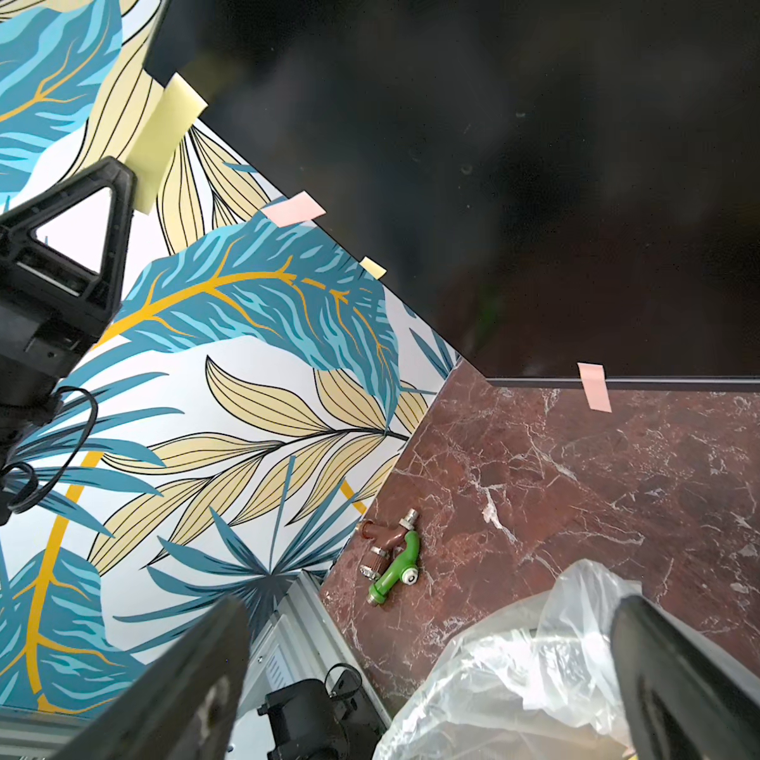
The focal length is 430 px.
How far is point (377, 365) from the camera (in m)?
0.77
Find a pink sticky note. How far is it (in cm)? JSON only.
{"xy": [592, 370], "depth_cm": 35.3}
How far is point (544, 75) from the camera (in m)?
0.17
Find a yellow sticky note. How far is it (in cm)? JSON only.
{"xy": [178, 109], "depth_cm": 25.1}
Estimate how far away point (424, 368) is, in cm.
82.9
